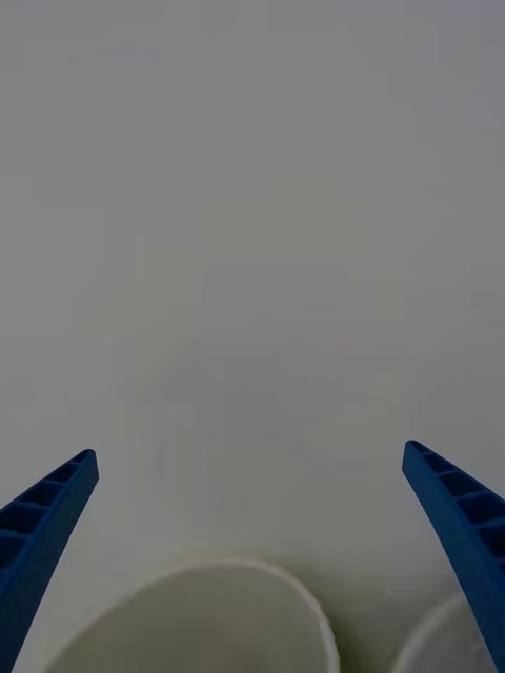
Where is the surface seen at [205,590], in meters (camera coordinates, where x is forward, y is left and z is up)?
(0.299, 0.033, -0.185)

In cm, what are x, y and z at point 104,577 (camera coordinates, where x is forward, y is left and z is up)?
(33.5, 12.0, -19.7)

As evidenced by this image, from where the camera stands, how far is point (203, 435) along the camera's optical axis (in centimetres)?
29.6

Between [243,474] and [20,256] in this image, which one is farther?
[20,256]

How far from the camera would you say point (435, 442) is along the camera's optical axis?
25.3 centimetres

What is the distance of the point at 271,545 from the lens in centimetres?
28.5

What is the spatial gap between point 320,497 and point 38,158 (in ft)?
1.096

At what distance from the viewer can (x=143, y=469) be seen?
12.16 inches

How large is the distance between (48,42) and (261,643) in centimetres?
47.5

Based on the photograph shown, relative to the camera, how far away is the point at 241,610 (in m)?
0.292

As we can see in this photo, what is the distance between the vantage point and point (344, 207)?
0.267 meters

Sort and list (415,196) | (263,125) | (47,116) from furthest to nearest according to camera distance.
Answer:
(47,116) → (263,125) → (415,196)

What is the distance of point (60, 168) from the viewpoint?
32.1 cm

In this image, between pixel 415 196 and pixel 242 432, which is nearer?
pixel 415 196

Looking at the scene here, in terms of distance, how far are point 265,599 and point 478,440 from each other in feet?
0.585

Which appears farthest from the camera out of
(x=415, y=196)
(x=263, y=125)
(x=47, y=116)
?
(x=47, y=116)

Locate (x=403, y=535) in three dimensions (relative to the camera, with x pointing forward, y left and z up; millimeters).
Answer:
(264, -98, -128)

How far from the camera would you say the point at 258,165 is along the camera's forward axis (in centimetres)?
28.3

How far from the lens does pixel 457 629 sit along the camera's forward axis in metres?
0.227

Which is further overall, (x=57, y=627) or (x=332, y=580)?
(x=57, y=627)

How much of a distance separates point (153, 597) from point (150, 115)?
35.5 centimetres

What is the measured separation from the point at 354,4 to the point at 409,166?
111mm

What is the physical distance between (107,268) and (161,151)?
9.5 cm
